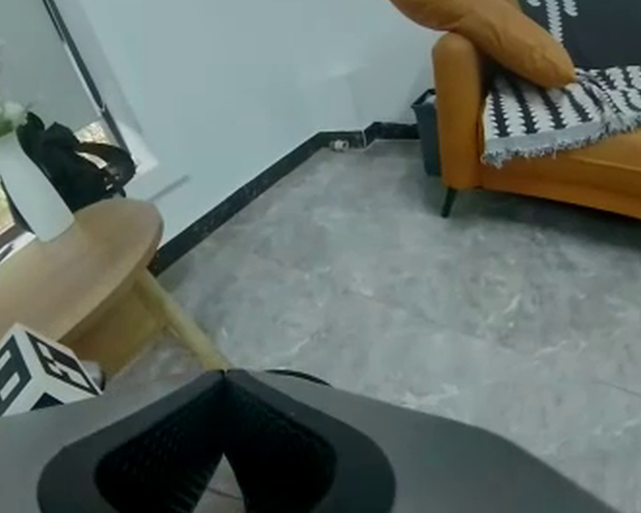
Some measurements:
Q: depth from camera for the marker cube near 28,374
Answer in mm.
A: 90 millimetres.
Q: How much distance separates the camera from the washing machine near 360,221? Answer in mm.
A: I can't find the washing machine in this picture.
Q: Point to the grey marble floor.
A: 488,304
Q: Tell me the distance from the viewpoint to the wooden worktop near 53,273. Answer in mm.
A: 331 millimetres.
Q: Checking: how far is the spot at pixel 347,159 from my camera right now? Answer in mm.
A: 1441 millimetres.
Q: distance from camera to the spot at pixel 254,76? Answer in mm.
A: 1125 millimetres.
